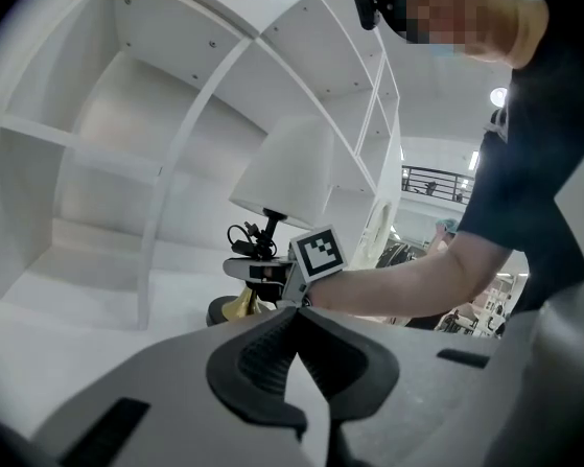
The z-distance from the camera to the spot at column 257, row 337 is 3 inches.
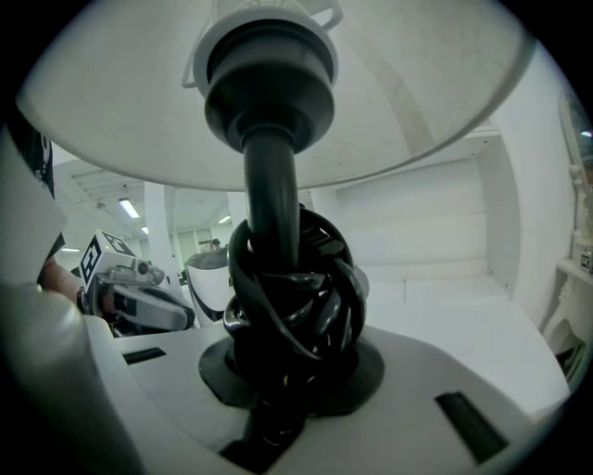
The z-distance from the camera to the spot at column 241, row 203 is 58 inches.
